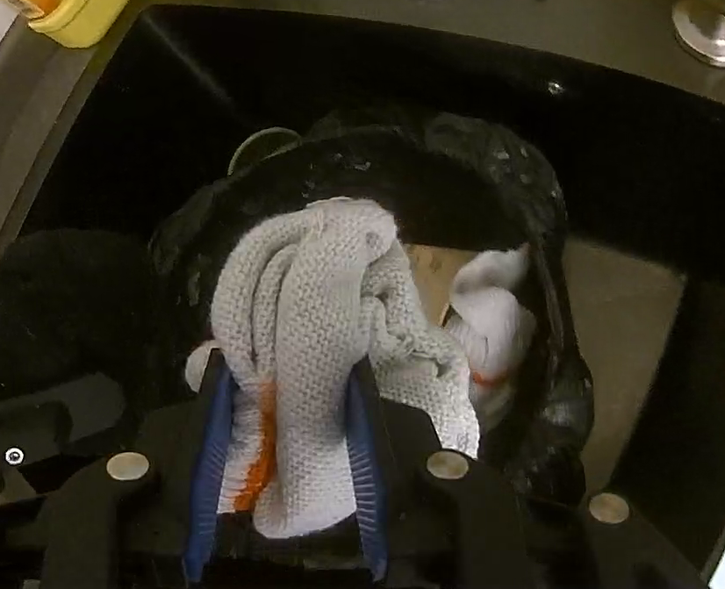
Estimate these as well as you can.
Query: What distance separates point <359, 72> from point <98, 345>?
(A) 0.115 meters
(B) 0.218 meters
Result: B
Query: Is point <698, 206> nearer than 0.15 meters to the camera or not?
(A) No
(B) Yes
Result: A
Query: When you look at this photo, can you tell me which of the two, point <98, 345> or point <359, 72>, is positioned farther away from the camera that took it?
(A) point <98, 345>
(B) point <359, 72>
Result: B
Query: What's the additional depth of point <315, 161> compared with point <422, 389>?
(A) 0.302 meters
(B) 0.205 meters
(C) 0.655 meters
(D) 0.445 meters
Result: B
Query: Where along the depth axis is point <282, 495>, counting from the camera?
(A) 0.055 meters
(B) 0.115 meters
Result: B
